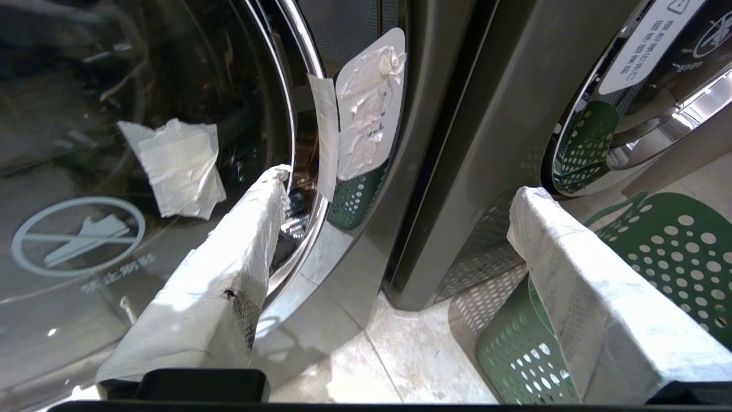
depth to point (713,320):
604 mm
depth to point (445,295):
718 mm
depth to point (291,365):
569 mm
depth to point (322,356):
665 mm
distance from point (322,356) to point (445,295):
255 mm
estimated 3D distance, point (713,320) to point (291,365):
683 mm
